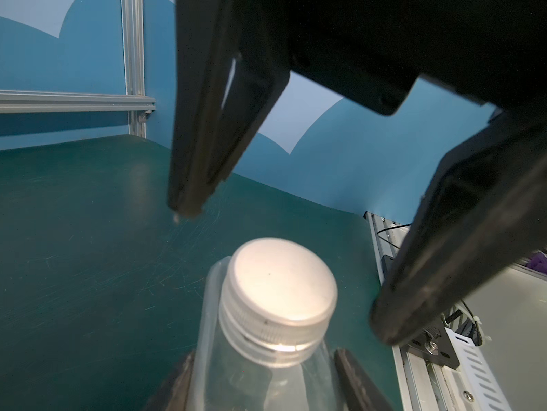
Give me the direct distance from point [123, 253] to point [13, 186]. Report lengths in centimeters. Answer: Approximately 21.1 cm.
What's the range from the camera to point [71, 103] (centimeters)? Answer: Approximately 48.0 cm.
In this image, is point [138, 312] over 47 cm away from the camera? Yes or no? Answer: No.
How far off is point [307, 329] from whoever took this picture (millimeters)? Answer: 64 mm.
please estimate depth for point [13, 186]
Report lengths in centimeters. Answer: It's about 32.9 cm away.
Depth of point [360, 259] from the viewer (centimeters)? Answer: Roughly 39.6 cm.
